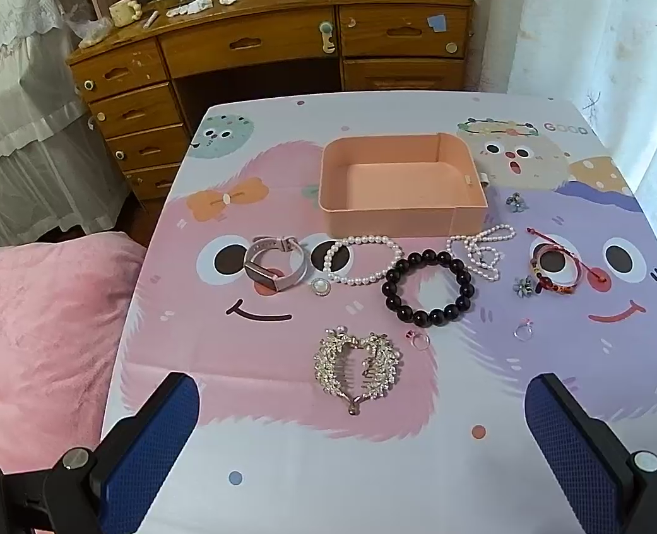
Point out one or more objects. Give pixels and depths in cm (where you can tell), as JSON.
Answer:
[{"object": "watch", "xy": [275, 264], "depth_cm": 42.1}, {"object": "pearl bracelet", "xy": [363, 259]}, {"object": "pearl strand", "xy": [480, 248]}, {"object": "cartoon cloth", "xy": [581, 395]}, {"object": "wooden desk", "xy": [272, 35], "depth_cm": 87.6}, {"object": "silver hair comb", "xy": [358, 368], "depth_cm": 34.3}]

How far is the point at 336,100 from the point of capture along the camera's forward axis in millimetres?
602

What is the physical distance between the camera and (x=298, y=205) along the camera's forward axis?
0.47m

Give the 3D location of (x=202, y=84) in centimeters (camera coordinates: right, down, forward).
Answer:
(-41.2, -58.0, 110.2)

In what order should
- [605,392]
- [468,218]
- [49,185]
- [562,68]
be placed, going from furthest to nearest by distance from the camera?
[49,185], [562,68], [468,218], [605,392]

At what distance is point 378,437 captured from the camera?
306mm

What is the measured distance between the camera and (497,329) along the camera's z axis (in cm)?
34.7

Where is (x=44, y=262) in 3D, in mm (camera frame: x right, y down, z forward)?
(-578, -8, 635)

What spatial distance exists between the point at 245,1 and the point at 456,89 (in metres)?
0.64

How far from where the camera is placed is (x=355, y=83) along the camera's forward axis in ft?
3.25

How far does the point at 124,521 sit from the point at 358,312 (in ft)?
1.05

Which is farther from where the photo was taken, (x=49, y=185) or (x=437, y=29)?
(x=49, y=185)

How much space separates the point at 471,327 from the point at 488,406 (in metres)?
0.08

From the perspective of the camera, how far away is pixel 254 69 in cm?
111.4

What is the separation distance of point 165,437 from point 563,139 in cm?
63.1

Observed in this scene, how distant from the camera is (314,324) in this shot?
14.74 inches

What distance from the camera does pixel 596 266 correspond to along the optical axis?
14.59 inches

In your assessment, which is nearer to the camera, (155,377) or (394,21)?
(155,377)
